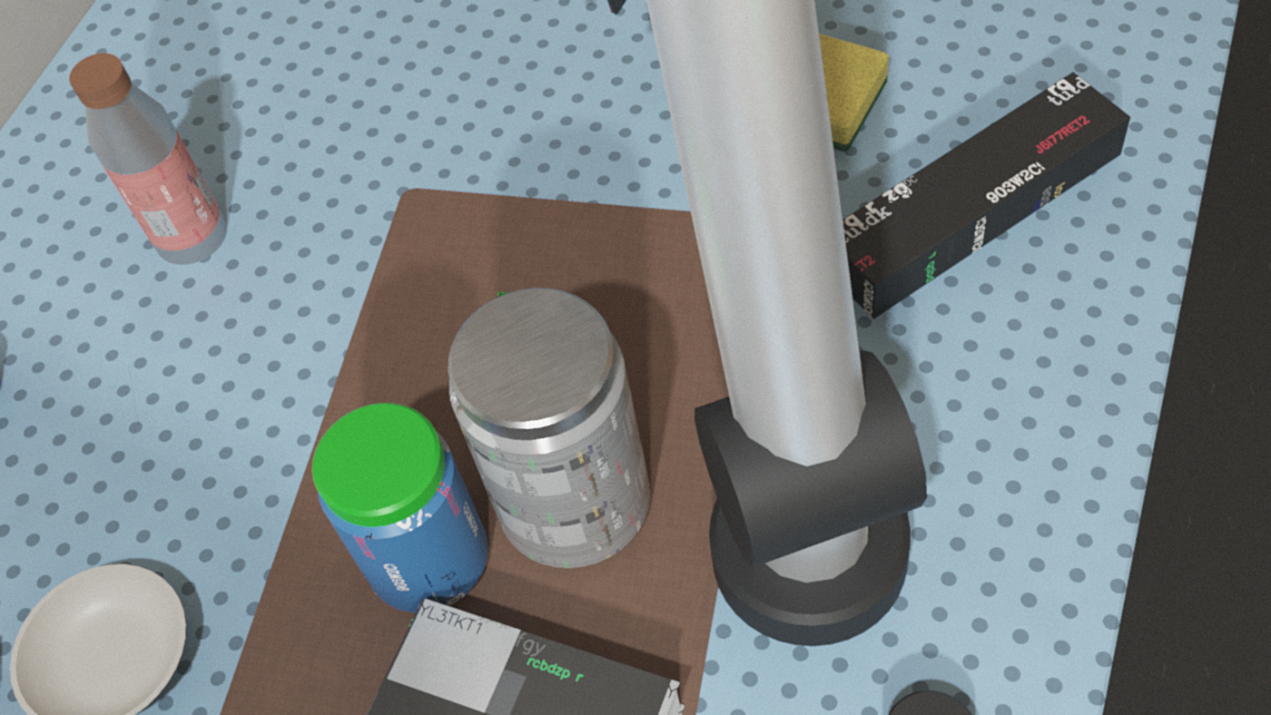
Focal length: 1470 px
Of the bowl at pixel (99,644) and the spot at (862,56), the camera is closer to the bowl at pixel (99,644).
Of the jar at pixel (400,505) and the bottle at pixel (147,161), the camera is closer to the jar.
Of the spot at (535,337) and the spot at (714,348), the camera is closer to the spot at (535,337).
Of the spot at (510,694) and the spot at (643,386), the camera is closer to the spot at (510,694).
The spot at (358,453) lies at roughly 69.6cm from the camera.
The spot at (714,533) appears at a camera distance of 74.2cm.
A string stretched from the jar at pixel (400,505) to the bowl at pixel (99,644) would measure 21.8cm.
